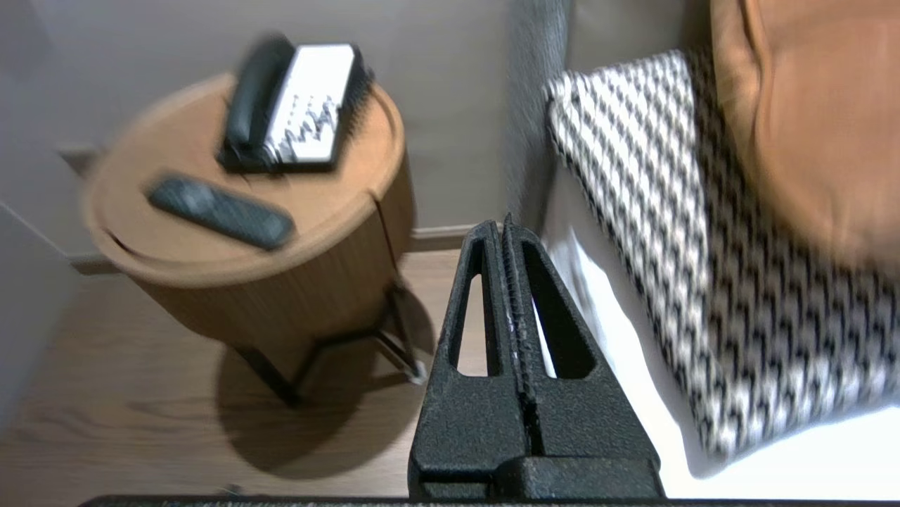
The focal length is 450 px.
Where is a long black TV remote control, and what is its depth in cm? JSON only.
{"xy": [229, 213], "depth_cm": 51.5}
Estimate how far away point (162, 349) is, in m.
1.100
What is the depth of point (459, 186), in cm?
106.5
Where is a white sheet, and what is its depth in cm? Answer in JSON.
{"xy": [835, 460], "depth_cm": 31.6}
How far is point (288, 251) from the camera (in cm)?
49.7
